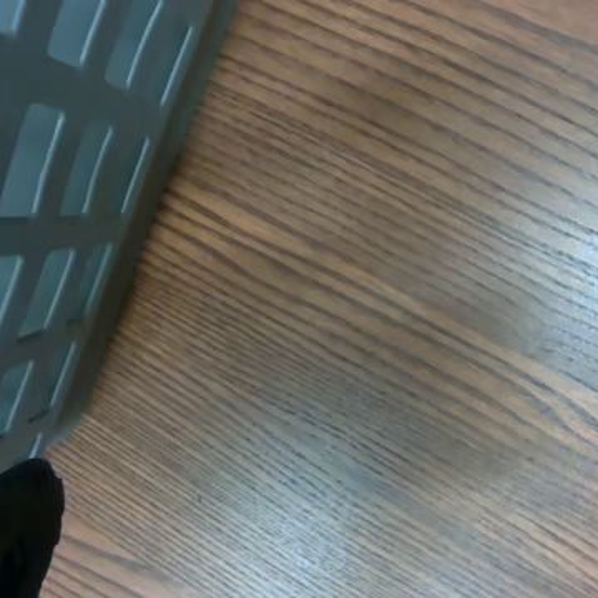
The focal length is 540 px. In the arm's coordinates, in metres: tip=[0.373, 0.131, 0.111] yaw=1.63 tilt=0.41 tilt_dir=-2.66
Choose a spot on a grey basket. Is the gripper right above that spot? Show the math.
Grey basket: at (4, 107)
Spot straight below the gripper: (399, 361)
Gap right in the picture ≈ -0.084 m
Gap up in the picture ≈ 0.074 m
Picture right, in the arm's axes = (cos(yaw), sin(yaw)) = (cos(1.63), sin(1.63)) = (-0.059, 0.998)
Picture up, in the arm's axes = (-sin(yaw), cos(yaw)) = (-0.998, -0.059)
Move = gap right * picture right + gap up * picture up = -0.084 * (-0.059, 0.998) + 0.074 * (-0.998, -0.059) = (-0.069, -0.088) m
Goal = tip + move = (0.373, 0.131) + (-0.069, -0.088) = (0.304, 0.043) m
Length of the move = sqrt((-0.069)^2 + (-0.088)^2) = 0.112 m
Lined up (within 0.02 m)? 0.112 >= 0.02, so no
